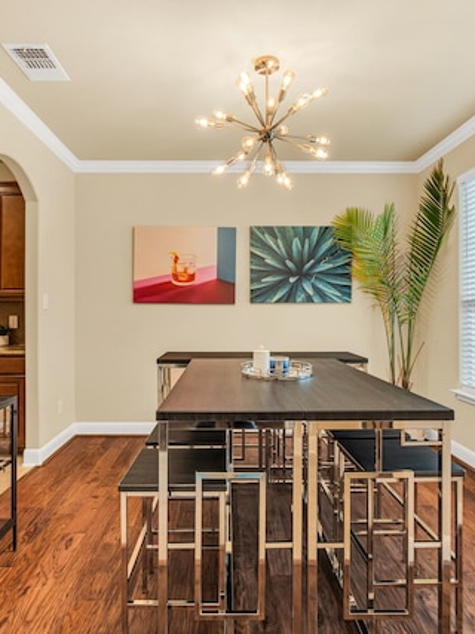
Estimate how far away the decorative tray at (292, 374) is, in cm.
216.0
